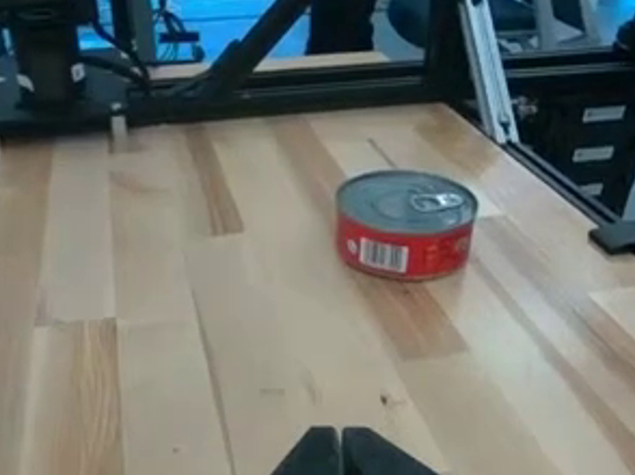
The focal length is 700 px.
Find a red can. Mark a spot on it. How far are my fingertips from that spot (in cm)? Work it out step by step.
Where the fingertips would meet: at (346, 457), depth ≈ 11.0 cm
Red can: at (409, 210), depth ≈ 41.1 cm
Ahead = object depth − fingertip depth = 41.1 − 11.0 = 30.1 cm
Right of the fingertips ≈ 6.5 cm
Down from the fingertips ≈ -9.2 cm
Distance = √(ahead² + right² + down²) = √(30.1² + 6.5² + (-9.2)²) = 32.1 cm
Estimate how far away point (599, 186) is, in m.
0.743
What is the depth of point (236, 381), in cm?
34.0
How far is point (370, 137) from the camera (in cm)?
59.5
